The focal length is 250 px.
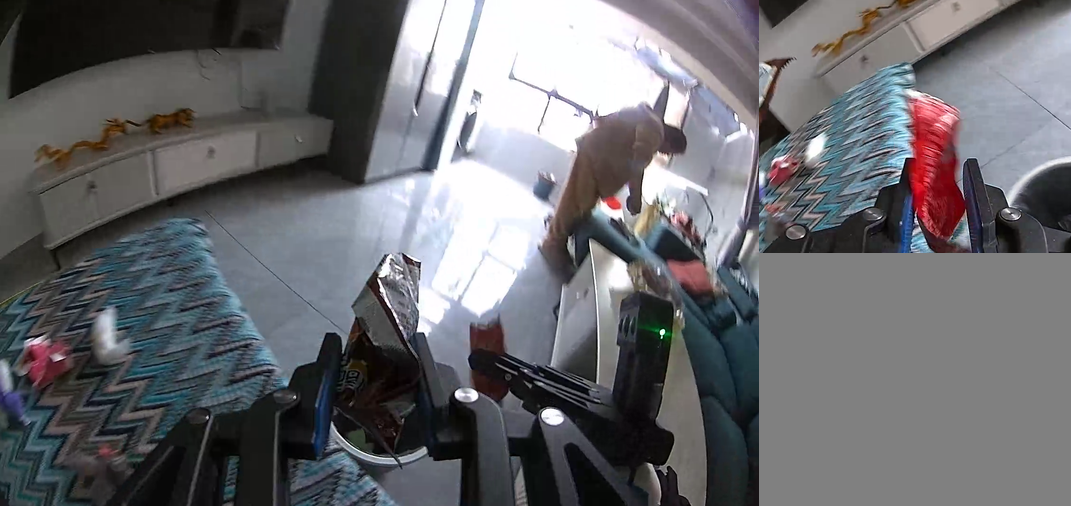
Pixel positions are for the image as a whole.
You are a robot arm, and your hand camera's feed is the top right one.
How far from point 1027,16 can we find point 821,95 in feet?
5.116

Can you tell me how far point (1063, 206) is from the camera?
1.502 feet

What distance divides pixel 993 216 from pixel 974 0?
1.535 meters

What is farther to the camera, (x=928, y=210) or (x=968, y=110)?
(x=968, y=110)

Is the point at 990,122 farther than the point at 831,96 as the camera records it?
No

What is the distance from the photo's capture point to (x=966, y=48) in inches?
59.88

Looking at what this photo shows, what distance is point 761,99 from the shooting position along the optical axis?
0.127m

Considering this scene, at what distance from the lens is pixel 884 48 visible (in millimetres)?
1416

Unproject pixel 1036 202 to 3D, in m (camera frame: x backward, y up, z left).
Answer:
(-0.445, -0.158, -0.237)

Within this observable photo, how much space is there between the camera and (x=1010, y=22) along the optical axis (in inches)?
57.66

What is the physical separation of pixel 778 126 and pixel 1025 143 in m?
2.340

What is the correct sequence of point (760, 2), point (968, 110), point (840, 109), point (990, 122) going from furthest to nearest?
point (760, 2) > point (968, 110) > point (990, 122) > point (840, 109)

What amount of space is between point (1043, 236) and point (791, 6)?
5.729ft

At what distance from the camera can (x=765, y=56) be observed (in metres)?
1.544

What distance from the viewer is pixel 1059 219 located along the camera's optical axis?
0.460 metres

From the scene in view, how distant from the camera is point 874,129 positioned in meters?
0.425

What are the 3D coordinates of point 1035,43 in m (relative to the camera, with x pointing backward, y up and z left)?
(-1.166, 0.433, -0.630)
